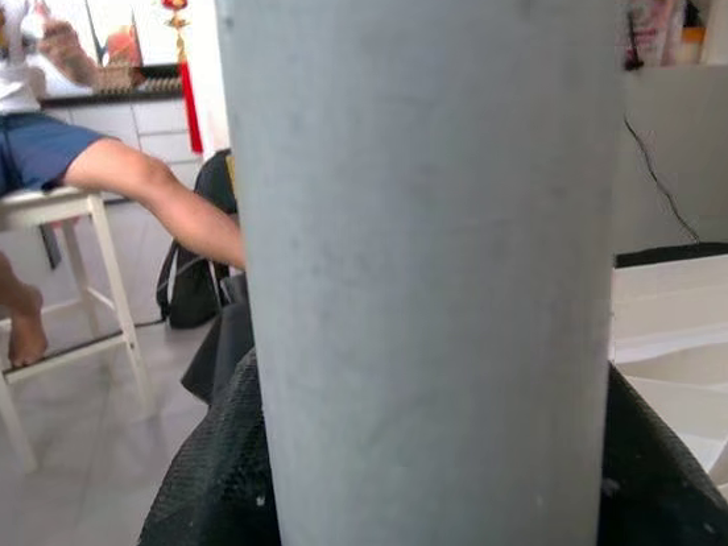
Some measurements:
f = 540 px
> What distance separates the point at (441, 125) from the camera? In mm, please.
48 mm.
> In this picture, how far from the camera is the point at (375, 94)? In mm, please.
48 mm.
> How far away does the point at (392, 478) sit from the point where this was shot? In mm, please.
53 mm.
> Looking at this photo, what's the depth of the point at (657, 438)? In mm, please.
66 mm.
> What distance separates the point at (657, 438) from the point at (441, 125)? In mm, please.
48 mm.
